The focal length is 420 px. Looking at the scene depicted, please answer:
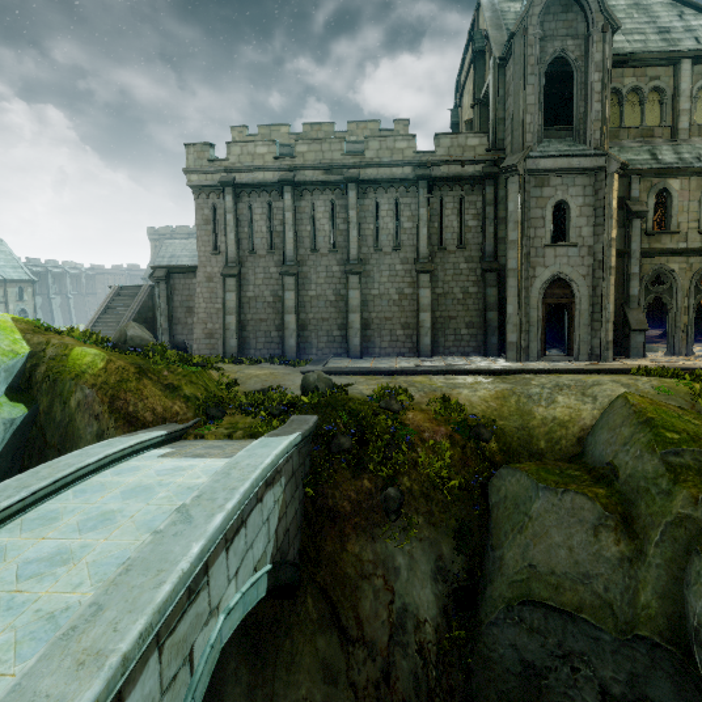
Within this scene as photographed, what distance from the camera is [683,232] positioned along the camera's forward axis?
17.7 meters

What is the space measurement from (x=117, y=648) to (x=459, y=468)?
9.69m

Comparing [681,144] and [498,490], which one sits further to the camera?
[681,144]

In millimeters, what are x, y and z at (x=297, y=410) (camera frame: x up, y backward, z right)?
(-1669, -12248, -1483)

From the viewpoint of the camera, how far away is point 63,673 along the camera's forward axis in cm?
353

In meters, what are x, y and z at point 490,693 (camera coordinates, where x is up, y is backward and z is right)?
(-7.57, -9.61, 3.13)

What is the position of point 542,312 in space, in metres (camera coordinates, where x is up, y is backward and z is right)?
(1.76, -18.19, 8.62)

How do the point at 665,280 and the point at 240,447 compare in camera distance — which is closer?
the point at 240,447

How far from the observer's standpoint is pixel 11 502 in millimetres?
6277

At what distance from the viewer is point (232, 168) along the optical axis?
67.7 ft

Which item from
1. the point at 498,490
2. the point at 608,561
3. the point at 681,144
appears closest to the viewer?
the point at 608,561

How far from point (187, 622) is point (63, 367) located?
8.82 metres

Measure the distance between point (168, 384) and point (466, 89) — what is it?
28213mm

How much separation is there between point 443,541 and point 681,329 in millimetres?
16010

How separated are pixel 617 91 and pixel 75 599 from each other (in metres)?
25.6

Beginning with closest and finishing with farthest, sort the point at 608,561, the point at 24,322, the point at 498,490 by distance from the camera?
the point at 608,561 < the point at 498,490 < the point at 24,322

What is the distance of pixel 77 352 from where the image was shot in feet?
38.4

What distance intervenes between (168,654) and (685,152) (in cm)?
2470

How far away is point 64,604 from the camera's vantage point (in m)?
4.71

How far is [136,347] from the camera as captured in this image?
1329 cm

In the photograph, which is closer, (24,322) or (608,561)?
(608,561)

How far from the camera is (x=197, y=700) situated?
5.24 m

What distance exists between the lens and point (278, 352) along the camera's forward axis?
856 inches
